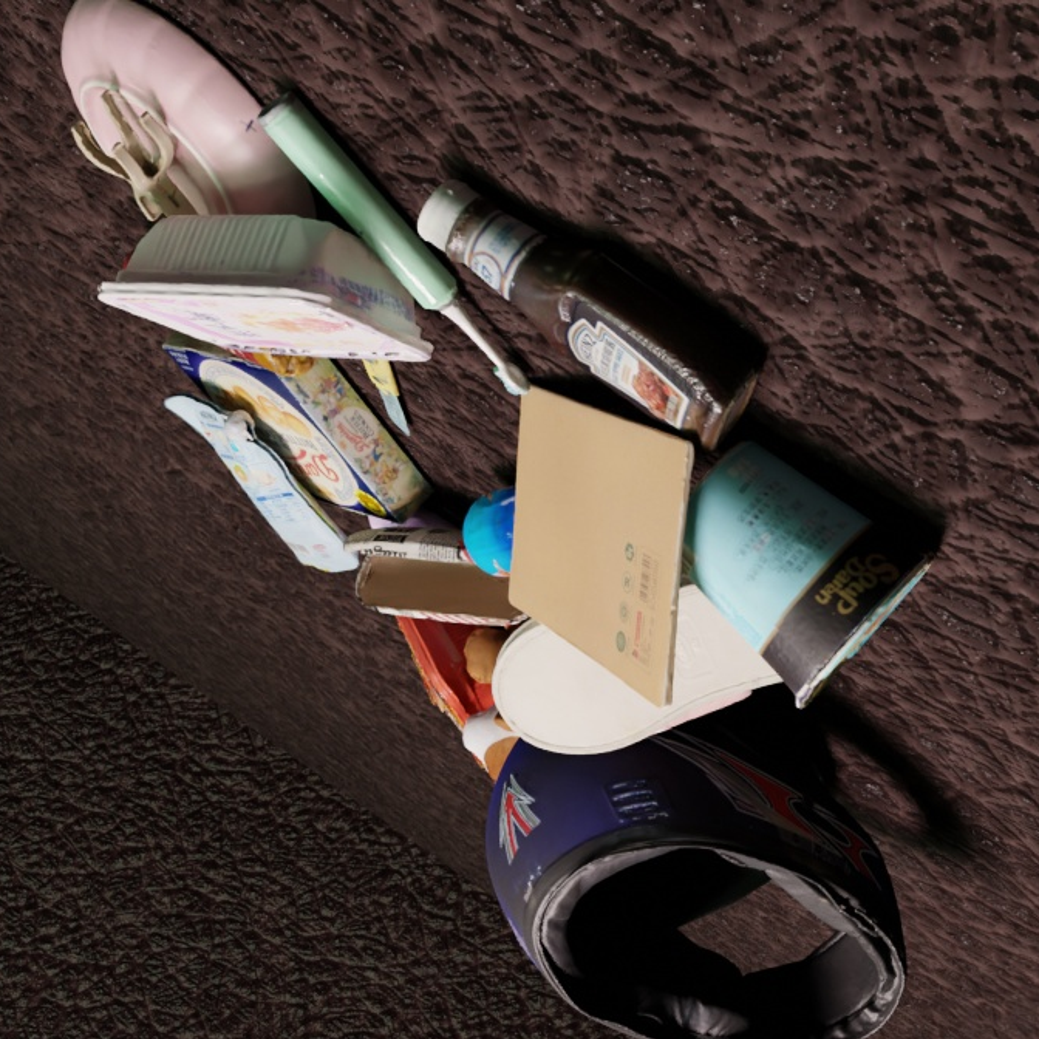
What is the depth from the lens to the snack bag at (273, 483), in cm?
119.8
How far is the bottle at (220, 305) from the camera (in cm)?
103.5
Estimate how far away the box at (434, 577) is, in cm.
113.5
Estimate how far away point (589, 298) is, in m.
0.718
